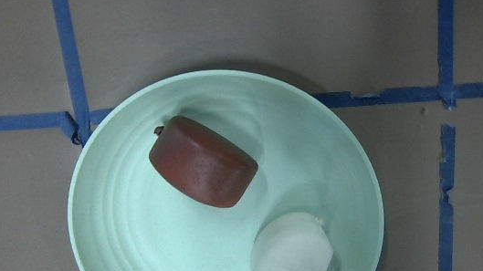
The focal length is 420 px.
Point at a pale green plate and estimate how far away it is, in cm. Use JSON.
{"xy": [148, 244], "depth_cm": 29.0}
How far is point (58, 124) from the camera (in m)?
0.277
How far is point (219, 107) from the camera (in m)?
0.269
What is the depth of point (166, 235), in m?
0.291
